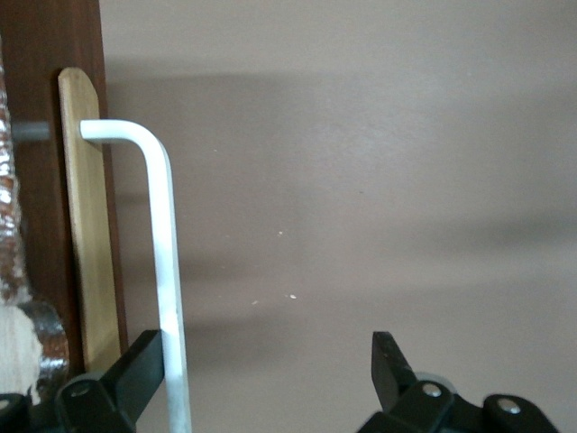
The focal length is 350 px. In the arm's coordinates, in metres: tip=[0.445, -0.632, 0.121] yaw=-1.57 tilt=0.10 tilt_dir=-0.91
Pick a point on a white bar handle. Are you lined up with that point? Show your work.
White bar handle: at (96, 131)
Spot straight below the gripper: (267, 289)
Offset right in the picture ≈ -0.070 m
Offset up in the picture ≈ 0.101 m
Picture right, in the arm's axes = (cos(yaw), sin(yaw)) = (cos(-1.57), sin(-1.57)) = (0.001, -1.000)
Picture up, in the arm's axes = (-sin(yaw), cos(yaw)) = (1.000, 0.001)
Move = offset right × picture right + offset up × picture up = -0.070 × (0.001, -1.000) + 0.101 × (1.000, 0.001) = (0.101, 0.070) m
New position = tip + move = (0.445, -0.632) + (0.101, 0.070) = (0.546, -0.562) m
Distance to move = √(0.101² + 0.070²) = 0.123 m
Lined up (within 0.02 m)? 0.123 ≥ 0.02, so no
